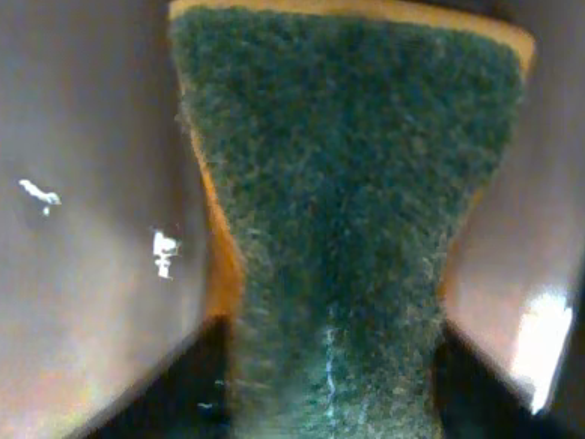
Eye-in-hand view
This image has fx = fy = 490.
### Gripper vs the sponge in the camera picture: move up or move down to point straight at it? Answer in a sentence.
To aim directly at the sponge, the end effector must shift, in its own camera frame, up.

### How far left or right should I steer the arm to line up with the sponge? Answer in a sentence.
Lining my fingers up with the sponge takes a sideways move of 0.5 centimeters to the right.

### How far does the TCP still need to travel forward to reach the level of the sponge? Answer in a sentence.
Projected onto the approach axis, the distance from the fingertips to the sponge comes to 0.5 centimeters.

